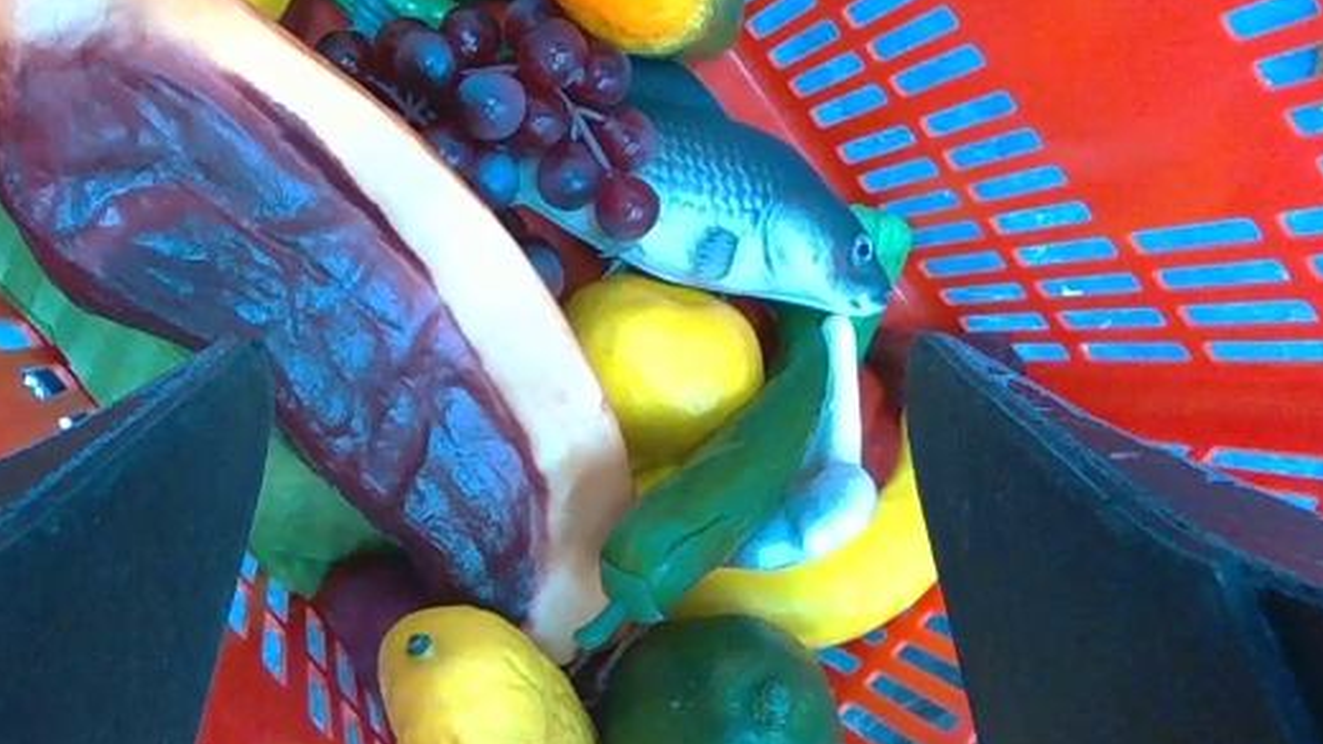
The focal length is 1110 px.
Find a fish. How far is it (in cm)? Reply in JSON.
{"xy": [758, 235], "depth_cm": 36.9}
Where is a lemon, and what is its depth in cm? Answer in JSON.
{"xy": [495, 735], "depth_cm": 27.5}
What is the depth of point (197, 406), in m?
0.122
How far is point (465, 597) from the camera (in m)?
0.310
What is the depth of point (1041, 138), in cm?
35.0
